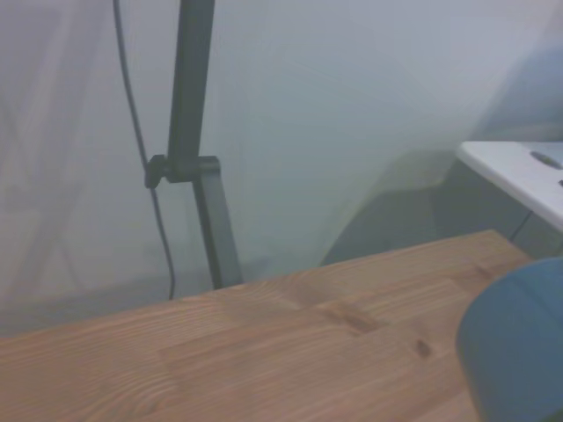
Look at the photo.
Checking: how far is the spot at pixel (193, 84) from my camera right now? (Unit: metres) 0.480
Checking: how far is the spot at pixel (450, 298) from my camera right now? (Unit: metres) 0.556
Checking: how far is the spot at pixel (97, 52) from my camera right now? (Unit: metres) 0.570
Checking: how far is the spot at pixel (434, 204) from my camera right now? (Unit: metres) 1.231
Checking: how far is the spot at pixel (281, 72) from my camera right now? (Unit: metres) 0.728
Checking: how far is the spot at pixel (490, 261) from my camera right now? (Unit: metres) 0.656
